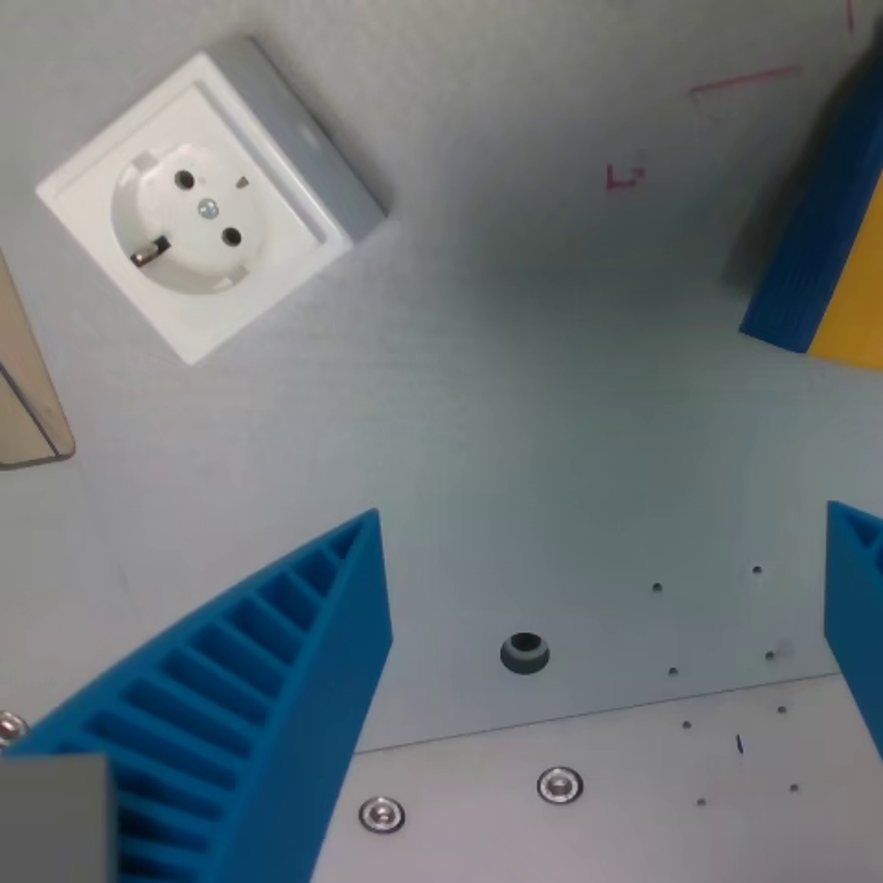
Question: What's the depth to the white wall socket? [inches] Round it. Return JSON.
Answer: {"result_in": 12}

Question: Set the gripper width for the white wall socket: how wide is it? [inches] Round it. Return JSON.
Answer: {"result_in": 3}

